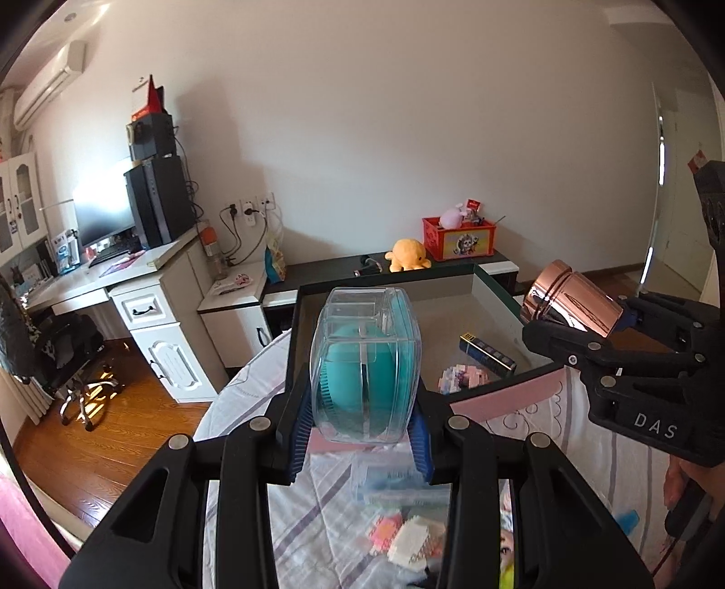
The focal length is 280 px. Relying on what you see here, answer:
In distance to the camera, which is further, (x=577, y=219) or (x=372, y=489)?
(x=577, y=219)

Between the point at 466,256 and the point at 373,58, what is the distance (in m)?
1.109

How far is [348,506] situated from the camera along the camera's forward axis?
185mm

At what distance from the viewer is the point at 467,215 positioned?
4.265ft

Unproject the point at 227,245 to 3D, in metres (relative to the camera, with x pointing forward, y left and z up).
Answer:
(1.318, 0.666, 0.271)

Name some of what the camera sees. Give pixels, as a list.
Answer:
- clear case [365,367]

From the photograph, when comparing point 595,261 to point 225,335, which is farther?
point 595,261

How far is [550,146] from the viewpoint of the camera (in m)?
1.244

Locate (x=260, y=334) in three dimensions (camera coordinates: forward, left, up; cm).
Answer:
(117.2, 42.0, -15.8)

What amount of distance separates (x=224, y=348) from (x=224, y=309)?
0.230 metres

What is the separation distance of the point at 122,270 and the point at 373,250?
1214 millimetres

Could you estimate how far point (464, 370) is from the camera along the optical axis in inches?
10.80

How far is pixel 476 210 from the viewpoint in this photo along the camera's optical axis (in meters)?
1.389

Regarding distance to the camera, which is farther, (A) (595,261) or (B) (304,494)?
(A) (595,261)

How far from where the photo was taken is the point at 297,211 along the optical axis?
1.315 meters

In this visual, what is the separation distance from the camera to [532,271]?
1665 mm

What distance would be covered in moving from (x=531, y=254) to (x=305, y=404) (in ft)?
6.402

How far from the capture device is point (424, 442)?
7.3 centimetres
